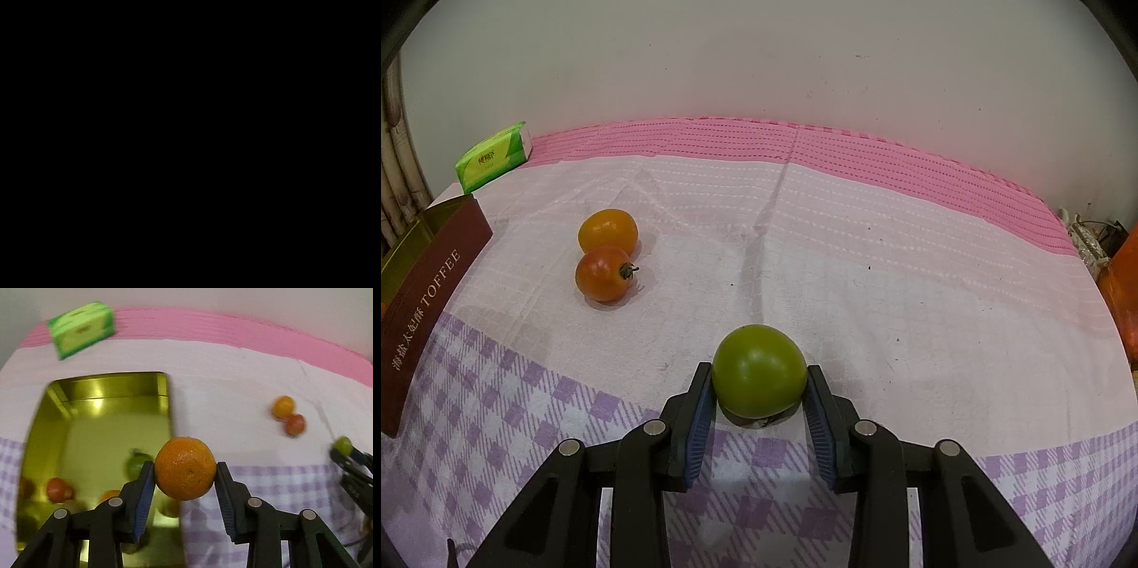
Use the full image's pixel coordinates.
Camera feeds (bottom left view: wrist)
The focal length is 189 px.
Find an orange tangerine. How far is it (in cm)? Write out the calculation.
Location: (185, 468)
Edge pixels: (154, 470), (216, 466)
Apparent span = √((216 − 154)² + (470 − 466)²) = 62 px
Actual span ≈ 3.7 cm
Depth = focal length × actual span ÷ apparent span = 189 × 3.7 ÷ 62 = 11.3 cm
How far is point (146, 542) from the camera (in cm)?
16.0
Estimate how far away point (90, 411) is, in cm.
24.2
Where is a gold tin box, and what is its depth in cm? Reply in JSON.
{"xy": [39, 430], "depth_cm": 18.6}
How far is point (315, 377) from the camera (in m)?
0.334
